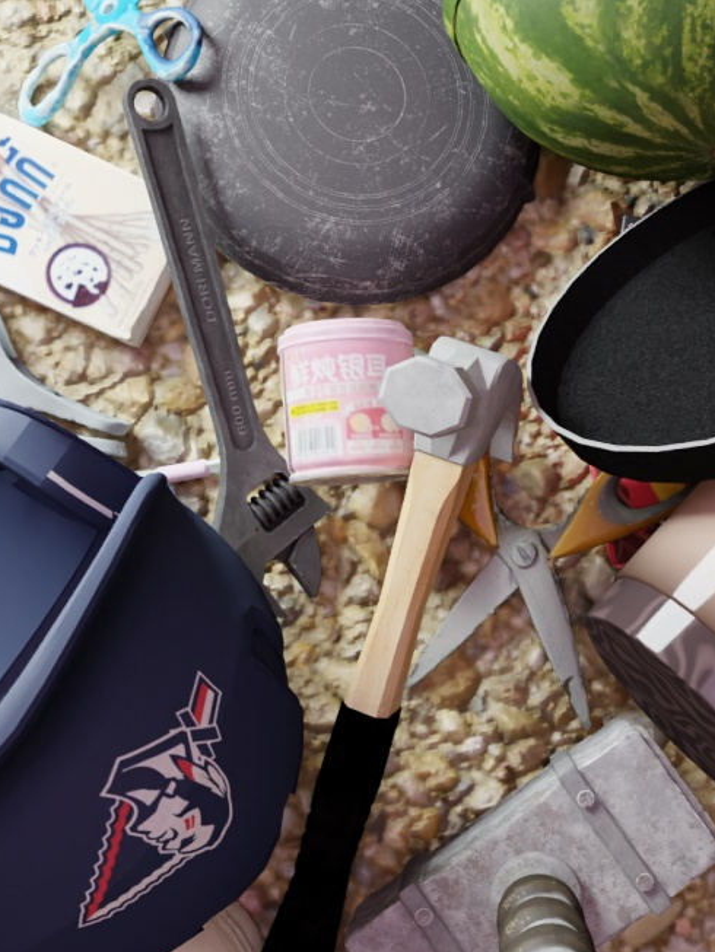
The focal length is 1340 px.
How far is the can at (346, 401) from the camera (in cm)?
66.6
